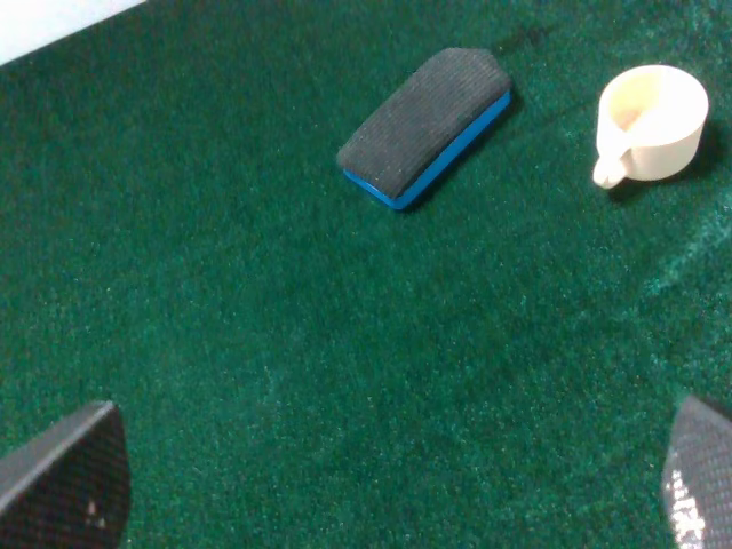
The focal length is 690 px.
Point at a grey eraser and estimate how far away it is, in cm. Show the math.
Location: (426, 127)
Edge pixels: (395, 91), (459, 155)
Span in pixels = sqrt((459 - 395)^2 + (155 - 91)^2) = 91 px
True span ≈ 5.7 cm
Depth = focal length * true span / span in pixels = 690 * 5.7 / 91 = 43.2 cm
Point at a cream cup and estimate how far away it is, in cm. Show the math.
Location: (649, 121)
Edge pixels: (647, 181), (657, 65)
Span in pixels = sqrt((657 - 647)^2 + (181 - 65)^2) = 116 px
True span ≈ 6.3 cm
Depth = focal length * true span / span in pixels = 690 * 6.3 / 116 = 37.5 cm
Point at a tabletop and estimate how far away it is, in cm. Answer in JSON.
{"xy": [287, 344], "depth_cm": 38.1}
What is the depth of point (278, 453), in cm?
35.1
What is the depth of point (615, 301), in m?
0.353
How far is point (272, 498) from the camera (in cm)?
34.1
